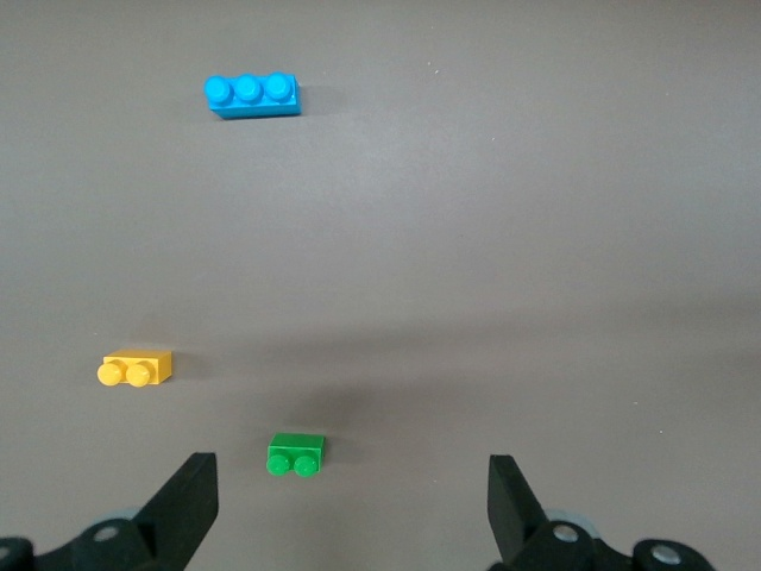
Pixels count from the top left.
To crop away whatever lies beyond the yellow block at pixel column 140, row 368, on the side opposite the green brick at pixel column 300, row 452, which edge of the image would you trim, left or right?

left

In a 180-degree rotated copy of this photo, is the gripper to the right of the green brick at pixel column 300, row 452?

no

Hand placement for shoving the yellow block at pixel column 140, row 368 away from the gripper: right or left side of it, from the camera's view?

right

